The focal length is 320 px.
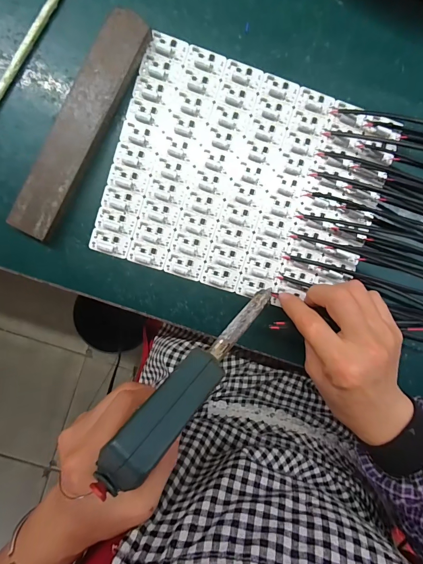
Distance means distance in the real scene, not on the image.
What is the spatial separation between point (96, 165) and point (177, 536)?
0.950 ft

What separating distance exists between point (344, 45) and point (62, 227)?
0.30m

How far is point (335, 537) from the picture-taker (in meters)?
0.20

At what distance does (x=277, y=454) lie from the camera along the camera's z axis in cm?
29.2

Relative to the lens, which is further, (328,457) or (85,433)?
(328,457)

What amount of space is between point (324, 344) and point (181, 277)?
0.14 metres

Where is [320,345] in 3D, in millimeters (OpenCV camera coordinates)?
(82, 48, 238)

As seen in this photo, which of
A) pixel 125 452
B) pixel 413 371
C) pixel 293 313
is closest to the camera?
pixel 125 452

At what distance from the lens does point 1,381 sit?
101.1 cm

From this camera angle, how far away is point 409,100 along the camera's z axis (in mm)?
289

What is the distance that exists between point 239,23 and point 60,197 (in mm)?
219

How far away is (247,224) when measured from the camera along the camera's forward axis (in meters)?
0.29

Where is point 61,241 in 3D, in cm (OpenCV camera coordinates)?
(-13.5, -3.7, 29.1)

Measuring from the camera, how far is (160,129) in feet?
0.93

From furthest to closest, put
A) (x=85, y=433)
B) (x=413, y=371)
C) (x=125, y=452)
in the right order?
1. (x=413, y=371)
2. (x=85, y=433)
3. (x=125, y=452)

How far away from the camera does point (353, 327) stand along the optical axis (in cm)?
23.1

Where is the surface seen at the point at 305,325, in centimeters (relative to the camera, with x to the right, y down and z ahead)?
(7.4, 3.4, 24.7)

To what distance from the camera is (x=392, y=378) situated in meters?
0.25

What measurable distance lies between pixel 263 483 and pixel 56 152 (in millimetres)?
314

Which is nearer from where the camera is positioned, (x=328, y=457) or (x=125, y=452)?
(x=125, y=452)

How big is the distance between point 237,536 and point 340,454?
0.625 ft

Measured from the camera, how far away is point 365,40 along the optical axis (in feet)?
0.92

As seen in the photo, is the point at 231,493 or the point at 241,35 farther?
the point at 241,35
